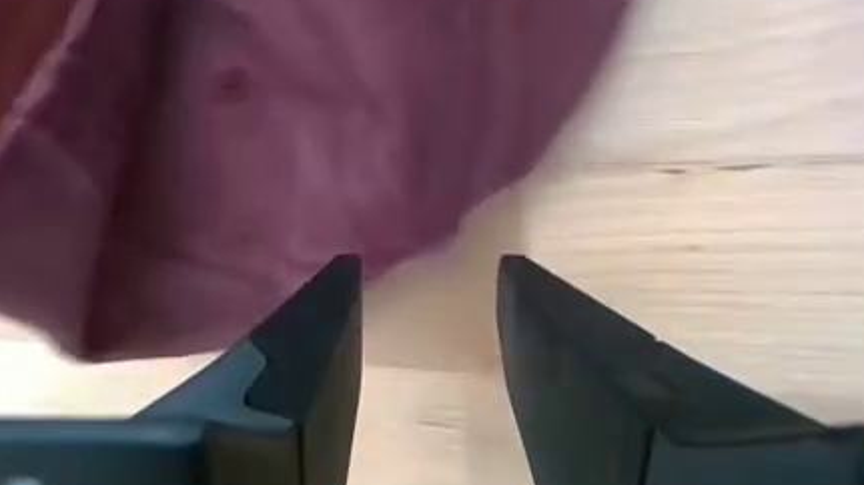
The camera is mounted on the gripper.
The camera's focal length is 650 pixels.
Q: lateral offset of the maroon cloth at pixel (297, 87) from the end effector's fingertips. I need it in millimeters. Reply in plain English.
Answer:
Measured left/right from the fingertips, the maroon cloth at pixel (297, 87) sits 30 millimeters left.
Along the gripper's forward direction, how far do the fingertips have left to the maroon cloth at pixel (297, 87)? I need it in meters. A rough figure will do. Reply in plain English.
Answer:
Along the gripper's pointing direction, the maroon cloth at pixel (297, 87) lies ahead of the fingertips by 0.05 meters.
